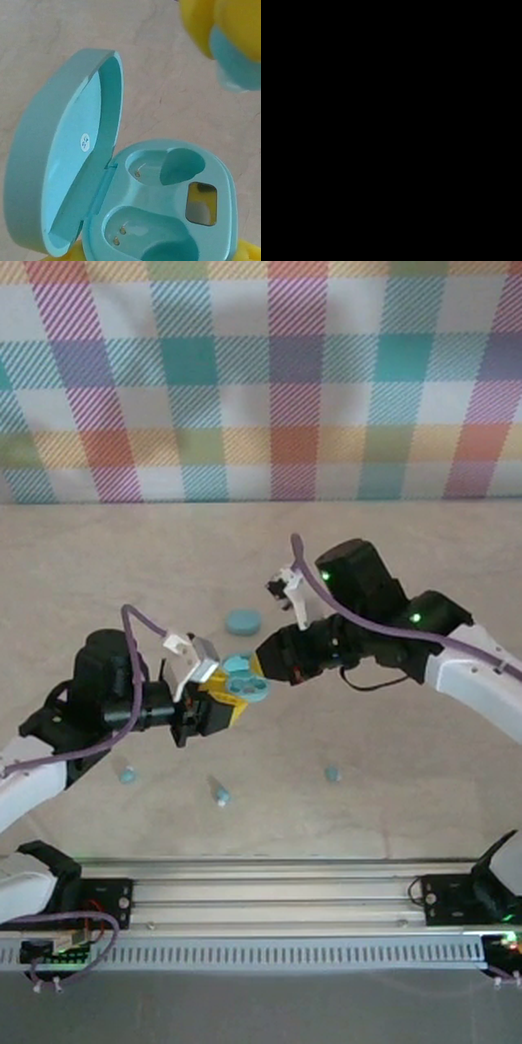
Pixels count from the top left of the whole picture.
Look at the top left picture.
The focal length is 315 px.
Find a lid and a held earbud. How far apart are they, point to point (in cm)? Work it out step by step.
Lid: pixel (55, 182), depth ≈ 7.9 cm
Held earbud: pixel (252, 69), depth ≈ 7.0 cm
Offset across the image ≈ 5.4 cm
Depth offset = 7.9 - 7.0 = 0.9 cm
Straight-line distance = √(offset across the image² + depth offset²) = √(5.4² + 0.9²) = 5.5 cm
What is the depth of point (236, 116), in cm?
44.0
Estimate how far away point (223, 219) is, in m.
0.083
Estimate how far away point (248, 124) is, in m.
0.435
